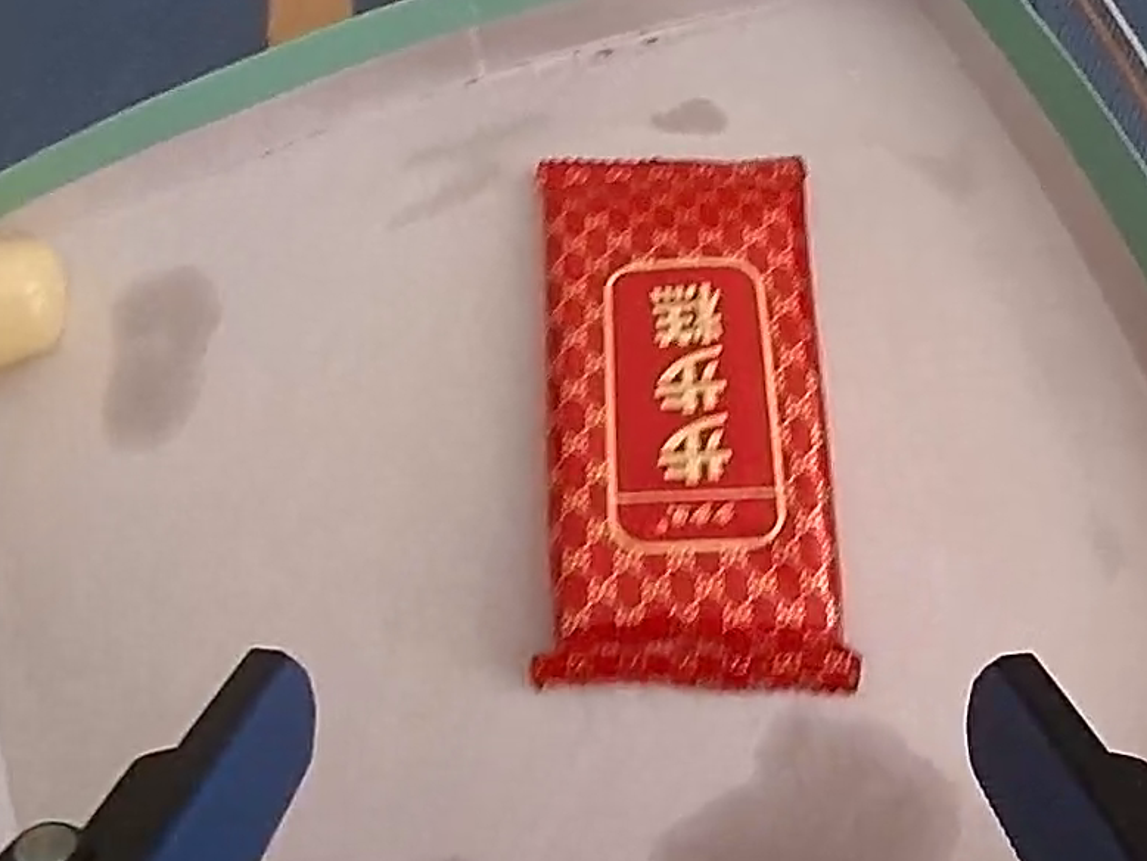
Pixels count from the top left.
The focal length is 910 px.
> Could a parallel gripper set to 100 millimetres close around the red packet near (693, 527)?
yes
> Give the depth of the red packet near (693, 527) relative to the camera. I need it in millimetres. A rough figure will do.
approx. 163 millimetres
